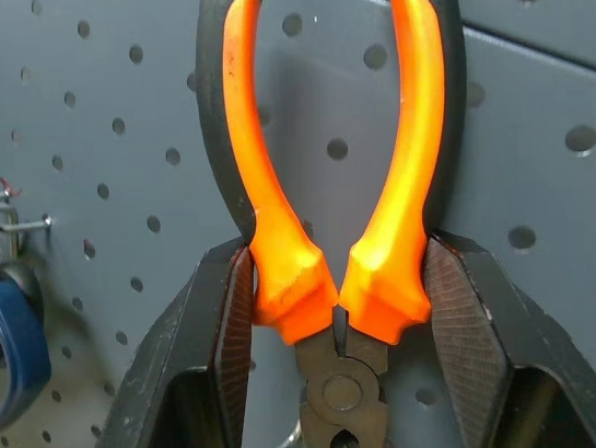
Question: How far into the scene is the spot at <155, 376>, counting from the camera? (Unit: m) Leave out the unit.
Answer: 0.062

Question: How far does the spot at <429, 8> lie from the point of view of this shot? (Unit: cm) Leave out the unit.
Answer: 8.3

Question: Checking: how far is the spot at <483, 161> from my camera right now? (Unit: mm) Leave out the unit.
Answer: 100

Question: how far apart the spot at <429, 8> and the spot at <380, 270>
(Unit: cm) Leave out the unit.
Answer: 5.3

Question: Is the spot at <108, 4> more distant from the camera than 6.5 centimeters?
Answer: Yes

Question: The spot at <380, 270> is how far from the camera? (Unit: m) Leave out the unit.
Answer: 0.084

